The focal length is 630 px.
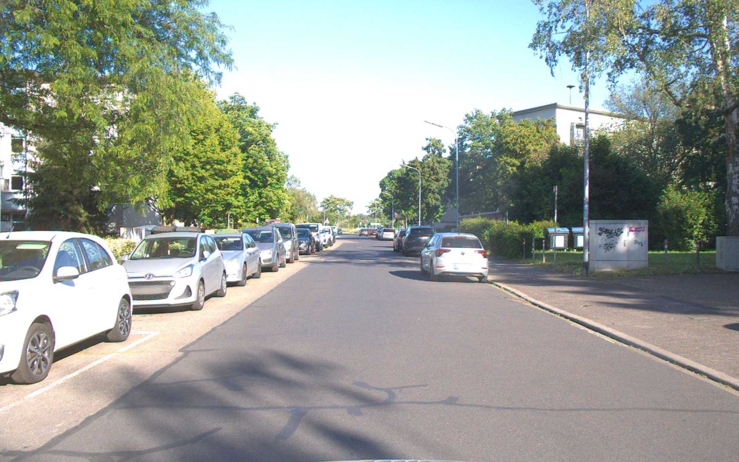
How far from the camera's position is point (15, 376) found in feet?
20.8

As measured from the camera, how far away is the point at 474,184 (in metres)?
77.1

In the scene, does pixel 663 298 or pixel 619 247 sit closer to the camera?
pixel 663 298

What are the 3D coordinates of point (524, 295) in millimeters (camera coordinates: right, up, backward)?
(3838, -1512, -15630)

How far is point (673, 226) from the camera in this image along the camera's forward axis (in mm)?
32223

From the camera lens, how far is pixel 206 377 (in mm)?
6702

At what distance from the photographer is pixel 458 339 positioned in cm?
882

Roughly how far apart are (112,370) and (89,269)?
149cm

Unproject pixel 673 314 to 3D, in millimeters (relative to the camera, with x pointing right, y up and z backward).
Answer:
(5553, -1466, -11488)

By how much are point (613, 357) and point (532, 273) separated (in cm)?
1296

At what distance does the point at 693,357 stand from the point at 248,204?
4300 centimetres

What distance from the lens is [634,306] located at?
494 inches

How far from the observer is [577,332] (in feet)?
32.5

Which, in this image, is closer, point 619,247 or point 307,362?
point 307,362

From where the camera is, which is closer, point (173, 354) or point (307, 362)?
point (307, 362)

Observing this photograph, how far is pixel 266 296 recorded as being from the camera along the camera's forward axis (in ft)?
47.9

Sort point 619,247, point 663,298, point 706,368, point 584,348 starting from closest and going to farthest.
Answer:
point 706,368 → point 584,348 → point 663,298 → point 619,247

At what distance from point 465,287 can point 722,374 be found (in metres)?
10.1

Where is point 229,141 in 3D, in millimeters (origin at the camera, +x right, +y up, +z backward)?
(-9163, 5557, -41320)

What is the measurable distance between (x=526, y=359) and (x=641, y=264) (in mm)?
13923

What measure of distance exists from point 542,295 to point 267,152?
37.2m

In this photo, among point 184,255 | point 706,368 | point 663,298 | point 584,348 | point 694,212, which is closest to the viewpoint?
point 706,368

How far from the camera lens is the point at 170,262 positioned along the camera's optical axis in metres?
12.2
